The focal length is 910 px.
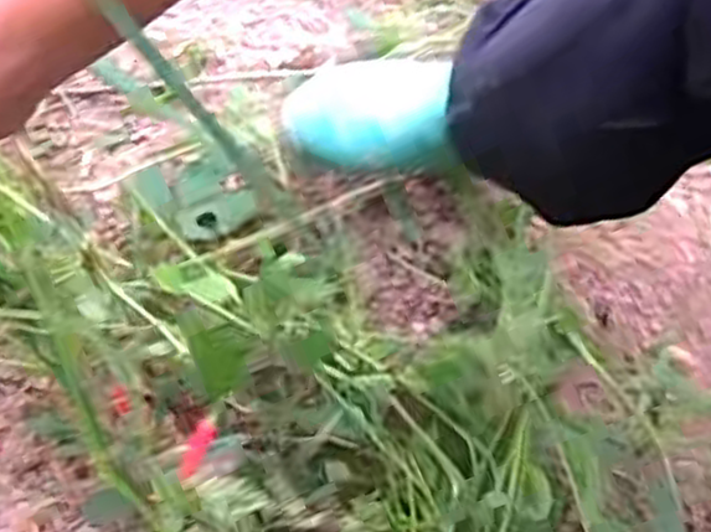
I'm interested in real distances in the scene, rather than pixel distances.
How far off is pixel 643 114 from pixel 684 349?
54.4 cm

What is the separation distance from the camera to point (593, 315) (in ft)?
2.921

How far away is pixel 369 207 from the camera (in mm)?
887

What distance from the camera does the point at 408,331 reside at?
88.4 centimetres

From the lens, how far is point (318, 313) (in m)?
0.739

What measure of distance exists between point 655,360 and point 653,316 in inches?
1.65

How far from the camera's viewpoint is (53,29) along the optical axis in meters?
0.398

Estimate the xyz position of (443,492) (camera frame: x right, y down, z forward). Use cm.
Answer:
(7.7, 20.0, 78.9)

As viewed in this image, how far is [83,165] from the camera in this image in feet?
2.948

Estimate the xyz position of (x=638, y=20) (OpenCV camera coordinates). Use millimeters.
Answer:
(113, -97, 399)

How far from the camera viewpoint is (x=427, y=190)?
89.6 centimetres

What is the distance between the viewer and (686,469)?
2.904ft

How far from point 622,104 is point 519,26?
2.46 inches

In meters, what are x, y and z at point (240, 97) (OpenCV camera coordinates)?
(-0.117, -0.165, 0.928)

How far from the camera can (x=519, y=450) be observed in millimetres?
745
